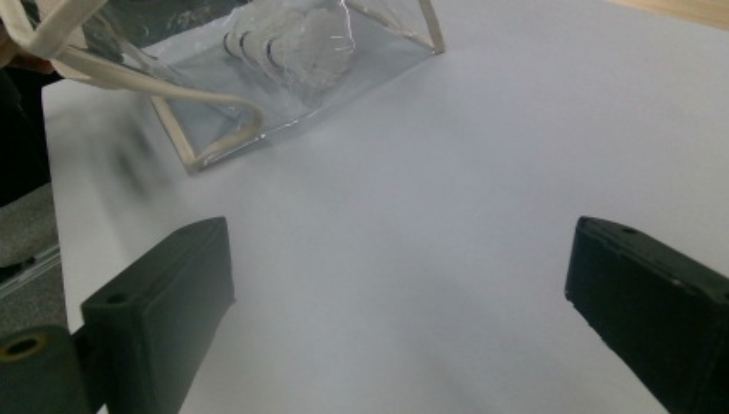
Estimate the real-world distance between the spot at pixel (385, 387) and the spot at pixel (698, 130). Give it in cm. 24.7
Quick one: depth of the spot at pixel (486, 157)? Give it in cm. 24.9
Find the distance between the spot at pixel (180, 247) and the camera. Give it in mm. 76
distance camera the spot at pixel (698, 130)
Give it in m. 0.233
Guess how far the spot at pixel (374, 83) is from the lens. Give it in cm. 32.7
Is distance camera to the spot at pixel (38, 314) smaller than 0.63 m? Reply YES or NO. NO.
